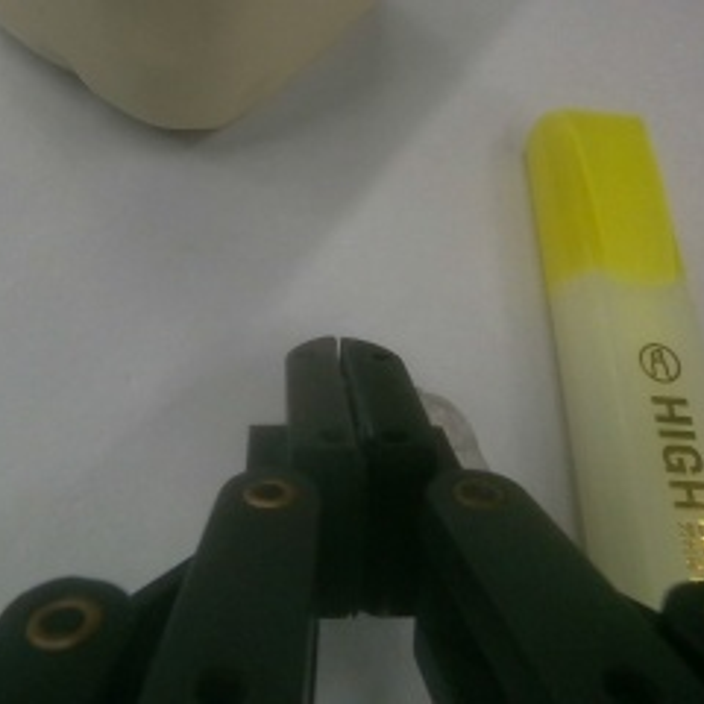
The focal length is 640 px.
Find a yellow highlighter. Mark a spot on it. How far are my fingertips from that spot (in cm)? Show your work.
Where the fingertips would meet: pixel (330, 394), depth: about 11.4 cm
Yellow highlighter: pixel (667, 523), depth: about 9.6 cm
Forward = object depth - fingertip depth = 9.6 - 11.4 = -1.8 cm
Right of the fingertips: about 5.0 cm
Down from the fingertips: about 1.8 cm
Distance = sqrt(forward^2 + right^2 + down^2) = sqrt((-1.8)^2 + 5.0^2 + 1.8^2) = 5.6 cm
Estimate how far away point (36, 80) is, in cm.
13.5
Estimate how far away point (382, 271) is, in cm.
12.6
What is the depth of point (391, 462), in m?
0.075
